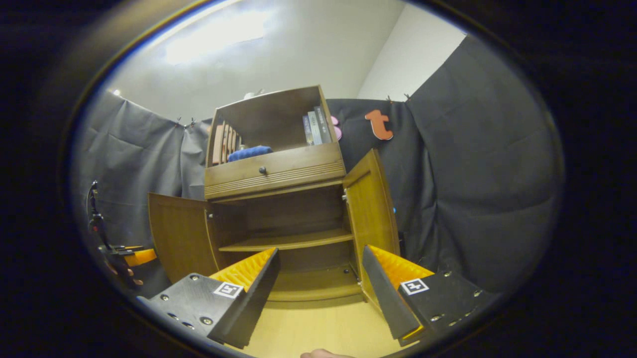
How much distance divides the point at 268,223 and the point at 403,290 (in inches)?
34.78

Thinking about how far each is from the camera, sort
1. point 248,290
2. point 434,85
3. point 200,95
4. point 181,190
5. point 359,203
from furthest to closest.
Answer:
point 200,95
point 434,85
point 181,190
point 359,203
point 248,290

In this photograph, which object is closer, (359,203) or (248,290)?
(248,290)

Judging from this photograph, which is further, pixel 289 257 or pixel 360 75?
pixel 360 75

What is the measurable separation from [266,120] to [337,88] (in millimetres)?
1921

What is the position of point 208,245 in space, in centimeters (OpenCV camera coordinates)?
(-39.6, 25.6, 43.1)

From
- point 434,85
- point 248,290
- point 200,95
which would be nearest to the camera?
point 248,290

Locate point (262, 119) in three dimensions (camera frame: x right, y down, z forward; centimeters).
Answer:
(-34.5, -43.2, 85.4)

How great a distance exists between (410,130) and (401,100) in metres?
0.56

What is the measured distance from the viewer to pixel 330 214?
2.896 ft

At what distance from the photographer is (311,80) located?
1931mm

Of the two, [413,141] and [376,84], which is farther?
[376,84]

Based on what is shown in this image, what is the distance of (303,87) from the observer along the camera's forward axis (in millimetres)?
677

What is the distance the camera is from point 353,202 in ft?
1.52

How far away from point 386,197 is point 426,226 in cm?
97.5

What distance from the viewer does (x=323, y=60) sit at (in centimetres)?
157.6

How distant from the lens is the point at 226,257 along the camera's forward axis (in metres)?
0.51

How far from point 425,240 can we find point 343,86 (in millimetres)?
2560

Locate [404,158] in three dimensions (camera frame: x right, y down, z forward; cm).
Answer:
(58.7, -19.1, 98.6)

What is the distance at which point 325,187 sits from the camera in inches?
22.37

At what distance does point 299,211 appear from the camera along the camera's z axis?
34.64 inches

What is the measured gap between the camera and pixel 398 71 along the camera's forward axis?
1.20 metres

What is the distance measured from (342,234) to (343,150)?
0.60 m
